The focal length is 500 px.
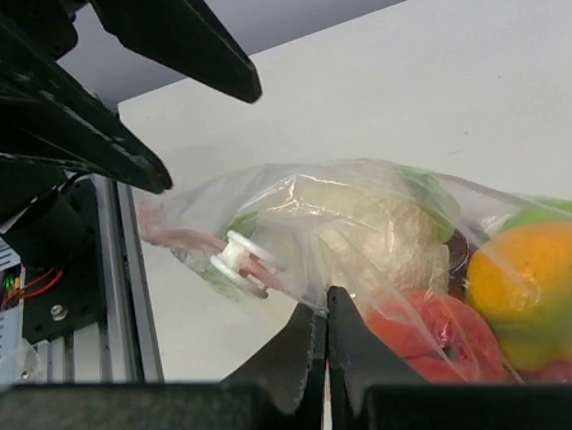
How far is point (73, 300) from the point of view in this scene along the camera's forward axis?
447mm

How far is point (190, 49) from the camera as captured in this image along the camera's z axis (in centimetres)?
16.5

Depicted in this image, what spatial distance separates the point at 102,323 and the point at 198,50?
33.3cm

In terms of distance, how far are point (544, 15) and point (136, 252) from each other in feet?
1.867

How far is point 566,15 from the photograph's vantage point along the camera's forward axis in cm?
60.4

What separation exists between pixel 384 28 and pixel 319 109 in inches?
7.59

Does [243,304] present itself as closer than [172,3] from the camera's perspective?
No

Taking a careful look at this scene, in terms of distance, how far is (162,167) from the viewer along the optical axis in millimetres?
140

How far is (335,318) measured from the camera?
0.112m

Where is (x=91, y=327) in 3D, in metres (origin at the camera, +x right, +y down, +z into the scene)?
(-0.164, 0.095, 0.434)

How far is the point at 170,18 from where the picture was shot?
0.523 feet

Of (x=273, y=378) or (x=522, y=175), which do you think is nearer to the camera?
(x=273, y=378)

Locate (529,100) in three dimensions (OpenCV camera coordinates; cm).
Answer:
(25.7, -12.2, 50.9)

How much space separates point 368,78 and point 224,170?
0.697ft

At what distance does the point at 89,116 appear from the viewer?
13.2 centimetres

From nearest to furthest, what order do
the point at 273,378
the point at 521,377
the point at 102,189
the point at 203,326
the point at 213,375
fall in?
the point at 273,378 < the point at 521,377 < the point at 213,375 < the point at 203,326 < the point at 102,189

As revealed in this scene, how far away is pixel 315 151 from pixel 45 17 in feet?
1.208

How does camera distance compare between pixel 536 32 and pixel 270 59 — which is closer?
pixel 536 32

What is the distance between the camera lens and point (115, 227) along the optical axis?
51.6cm

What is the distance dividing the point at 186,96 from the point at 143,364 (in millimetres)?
385

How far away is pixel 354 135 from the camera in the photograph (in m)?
0.533

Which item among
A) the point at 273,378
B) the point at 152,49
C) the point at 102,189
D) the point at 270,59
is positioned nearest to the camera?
the point at 273,378

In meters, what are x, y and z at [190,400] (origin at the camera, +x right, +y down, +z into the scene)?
(-0.006, 0.013, 0.034)
